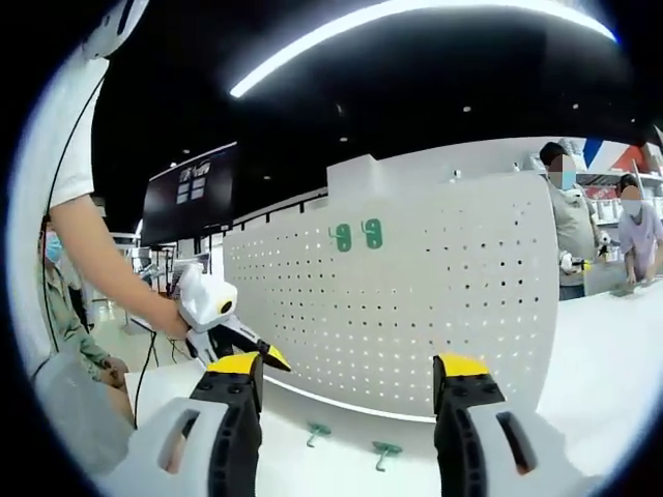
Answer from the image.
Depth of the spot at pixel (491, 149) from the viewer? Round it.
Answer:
211 centimeters
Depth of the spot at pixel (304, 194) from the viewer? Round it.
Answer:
390 centimeters
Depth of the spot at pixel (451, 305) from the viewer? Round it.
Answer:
26 centimeters
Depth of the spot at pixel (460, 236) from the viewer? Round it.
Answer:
26 centimeters
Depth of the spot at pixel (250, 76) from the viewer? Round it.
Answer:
121 centimeters
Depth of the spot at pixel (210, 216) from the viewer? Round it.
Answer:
67 centimeters
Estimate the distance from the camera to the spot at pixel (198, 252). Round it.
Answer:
82 centimeters
